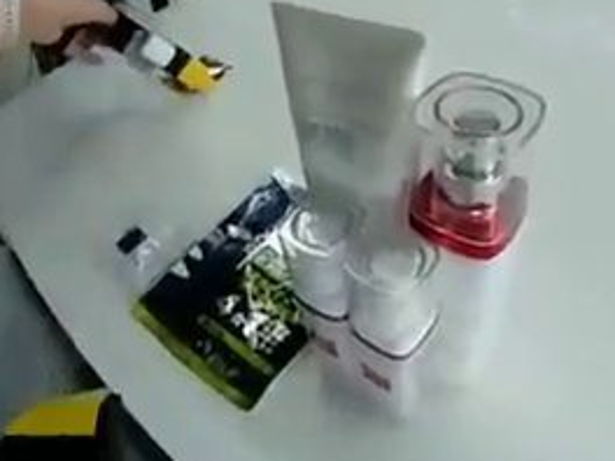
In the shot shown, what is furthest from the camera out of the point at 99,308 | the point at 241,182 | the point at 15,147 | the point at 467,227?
the point at 15,147

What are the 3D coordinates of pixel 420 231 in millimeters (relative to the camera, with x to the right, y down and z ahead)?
(39, 1, 166)

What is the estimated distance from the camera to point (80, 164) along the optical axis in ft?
1.426

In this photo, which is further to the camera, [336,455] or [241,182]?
[241,182]

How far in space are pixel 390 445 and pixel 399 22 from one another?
0.472 metres

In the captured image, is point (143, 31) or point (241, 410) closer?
point (241, 410)

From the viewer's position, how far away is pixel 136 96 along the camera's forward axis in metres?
0.501

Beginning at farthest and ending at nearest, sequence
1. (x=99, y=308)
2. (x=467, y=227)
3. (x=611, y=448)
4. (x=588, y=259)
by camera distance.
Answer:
(x=99, y=308) → (x=588, y=259) → (x=611, y=448) → (x=467, y=227)

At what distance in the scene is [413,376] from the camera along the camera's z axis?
0.653 feet

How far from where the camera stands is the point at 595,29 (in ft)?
1.580

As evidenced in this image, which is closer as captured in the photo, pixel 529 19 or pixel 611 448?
pixel 611 448

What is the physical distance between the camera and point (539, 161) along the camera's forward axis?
347 mm

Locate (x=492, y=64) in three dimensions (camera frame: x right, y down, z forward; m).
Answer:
(0.184, -0.168, 0.448)

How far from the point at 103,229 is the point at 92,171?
8.5 centimetres

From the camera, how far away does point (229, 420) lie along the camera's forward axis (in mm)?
254

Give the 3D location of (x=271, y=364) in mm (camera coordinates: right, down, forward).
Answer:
(-22, 76, 271)

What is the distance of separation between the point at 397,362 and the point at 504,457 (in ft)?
0.307

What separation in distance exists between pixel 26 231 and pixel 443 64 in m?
0.429

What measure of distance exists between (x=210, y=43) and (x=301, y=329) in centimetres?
41.2

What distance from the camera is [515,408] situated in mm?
229

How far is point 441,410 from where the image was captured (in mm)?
238

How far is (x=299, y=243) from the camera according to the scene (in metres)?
0.177

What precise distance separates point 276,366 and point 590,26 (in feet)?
1.735
